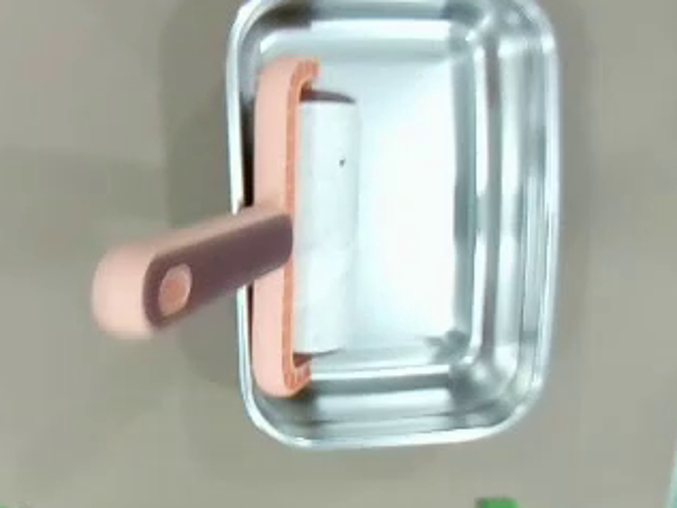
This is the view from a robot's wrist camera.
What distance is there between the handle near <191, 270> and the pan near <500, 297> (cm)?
18.8
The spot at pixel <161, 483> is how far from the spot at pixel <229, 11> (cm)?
22.3
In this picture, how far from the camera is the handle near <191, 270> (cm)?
20.2
